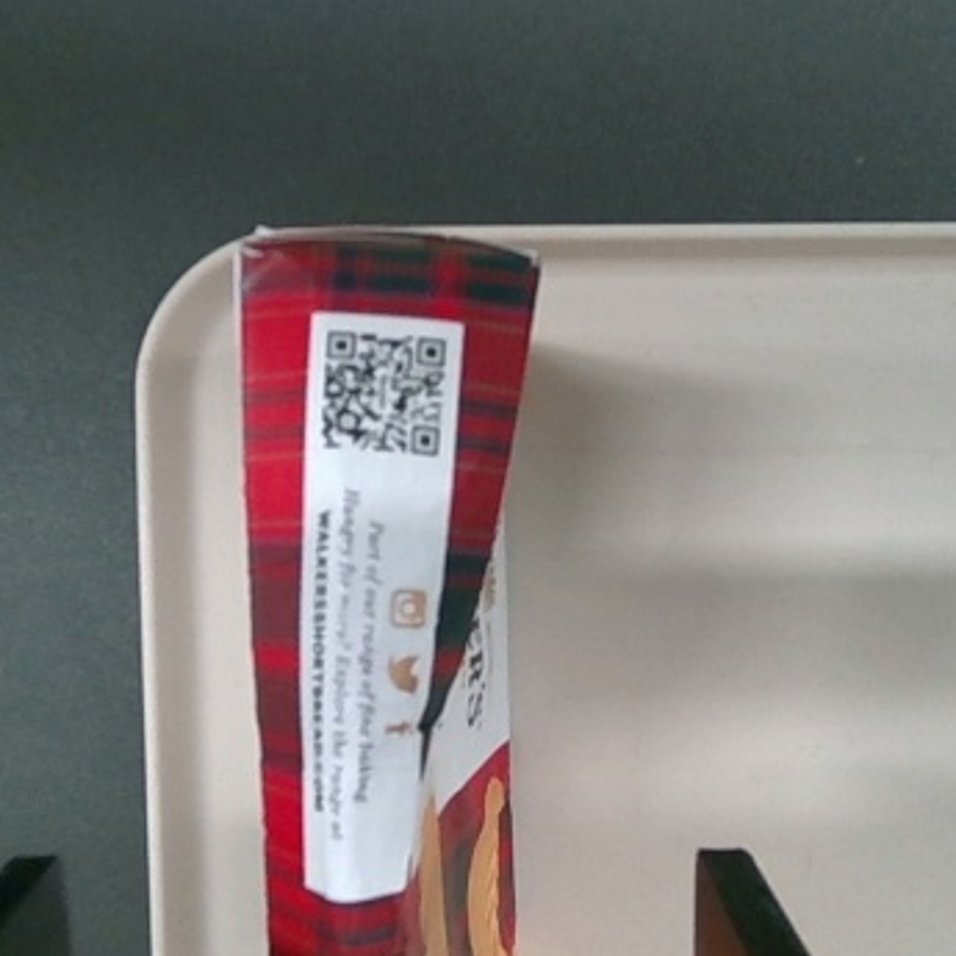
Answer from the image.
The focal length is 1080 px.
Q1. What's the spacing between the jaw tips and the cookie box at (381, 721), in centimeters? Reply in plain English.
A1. The gap from the gripper tips to the cookie box at (381, 721) is around 5.9 cm.

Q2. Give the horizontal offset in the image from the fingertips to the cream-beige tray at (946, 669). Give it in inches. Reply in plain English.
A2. The left-right offset of the cream-beige tray at (946, 669) with respect to the end effector is 4.9 in to the right.

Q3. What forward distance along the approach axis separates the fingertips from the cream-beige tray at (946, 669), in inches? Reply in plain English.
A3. The along-axis distance from the fingertips to the cream-beige tray at (946, 669) works out to 3.1 in.

